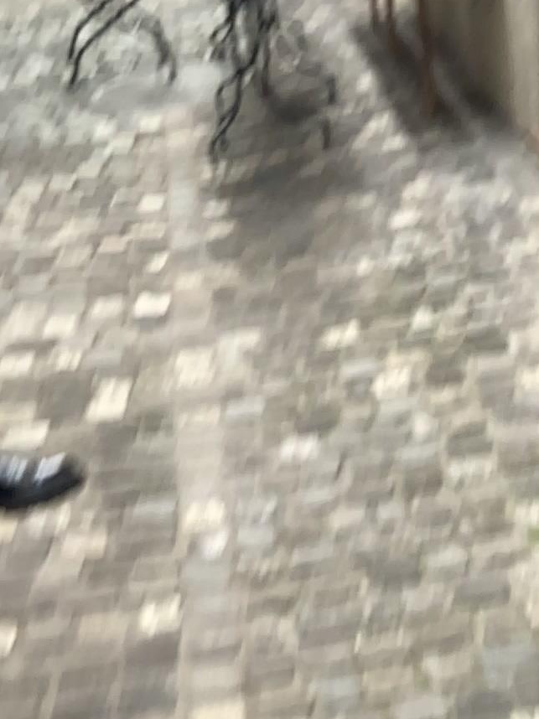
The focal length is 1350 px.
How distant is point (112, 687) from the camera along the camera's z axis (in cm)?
221

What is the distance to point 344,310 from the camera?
346cm

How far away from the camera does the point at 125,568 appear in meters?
2.53

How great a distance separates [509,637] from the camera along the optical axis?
2156 mm

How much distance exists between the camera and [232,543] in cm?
256

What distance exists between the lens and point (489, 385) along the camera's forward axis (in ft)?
9.67

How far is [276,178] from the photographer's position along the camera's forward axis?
4510mm

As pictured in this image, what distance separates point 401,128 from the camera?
4771mm

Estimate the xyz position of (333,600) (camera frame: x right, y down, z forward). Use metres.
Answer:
(0.11, 0.42, 2.34)

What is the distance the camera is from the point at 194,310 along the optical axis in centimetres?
362
